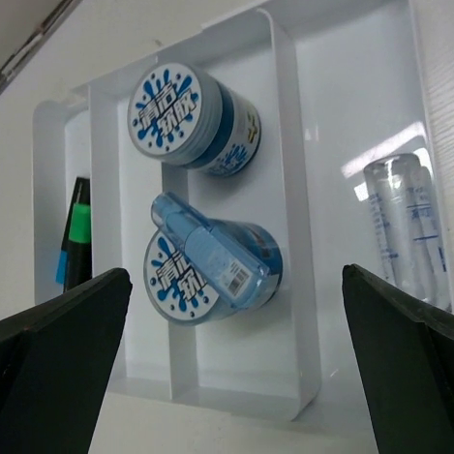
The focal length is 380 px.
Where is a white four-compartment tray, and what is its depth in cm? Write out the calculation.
Location: (322, 59)
Endpoints: (232, 15), (232, 411)
Span in the image = 411 - 15 = 396 px
Physical span ≈ 26.6 cm
Distance from the camera = focal length × physical span / span in the image = 380 × 26.6 / 396 = 25.5 cm
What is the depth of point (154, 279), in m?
0.234
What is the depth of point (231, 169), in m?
0.279
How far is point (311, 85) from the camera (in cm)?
26.6
